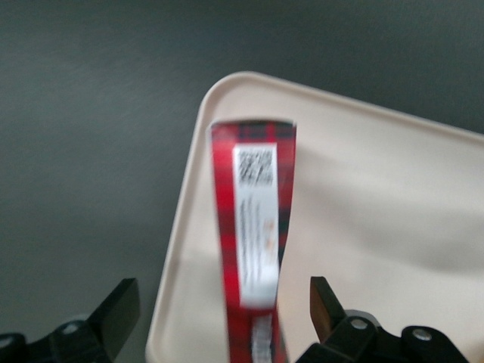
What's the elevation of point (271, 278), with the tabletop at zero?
It's 0.110 meters up.
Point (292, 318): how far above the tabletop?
Its height is 0.000 meters.
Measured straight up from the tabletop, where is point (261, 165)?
It's 0.110 meters up.
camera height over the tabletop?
It's 0.239 meters up.
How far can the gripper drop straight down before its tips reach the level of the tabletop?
The tips are 0.084 meters up.
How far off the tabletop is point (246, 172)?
It's 0.109 meters up.
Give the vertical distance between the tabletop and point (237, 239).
Its height is 0.108 meters.
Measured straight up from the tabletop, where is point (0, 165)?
It's 0.000 meters up.
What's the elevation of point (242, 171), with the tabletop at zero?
Its height is 0.109 meters.
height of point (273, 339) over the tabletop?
It's 0.106 meters up.
